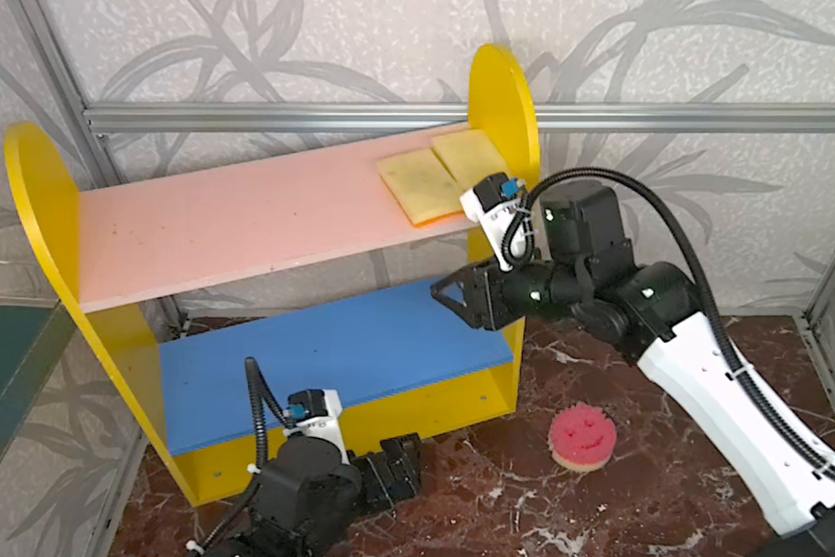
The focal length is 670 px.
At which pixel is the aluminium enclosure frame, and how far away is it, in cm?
(200, 118), 95.4 cm
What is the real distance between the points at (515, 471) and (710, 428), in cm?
50.3
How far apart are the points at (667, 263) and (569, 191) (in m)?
0.108
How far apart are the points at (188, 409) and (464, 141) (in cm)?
52.2
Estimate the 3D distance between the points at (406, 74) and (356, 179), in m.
0.230
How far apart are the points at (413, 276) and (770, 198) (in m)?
0.616
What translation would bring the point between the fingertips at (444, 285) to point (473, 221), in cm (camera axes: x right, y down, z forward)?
3.2, -5.4, -7.9
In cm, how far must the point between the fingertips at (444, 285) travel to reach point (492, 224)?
11.0
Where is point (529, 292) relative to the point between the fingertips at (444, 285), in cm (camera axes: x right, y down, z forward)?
8.7, 2.0, -10.0
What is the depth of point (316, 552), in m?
0.619
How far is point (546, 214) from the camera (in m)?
0.606
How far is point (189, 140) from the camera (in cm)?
101.3
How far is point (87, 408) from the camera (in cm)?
101.0
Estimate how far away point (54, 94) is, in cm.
91.1
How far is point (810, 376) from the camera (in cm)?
115.9
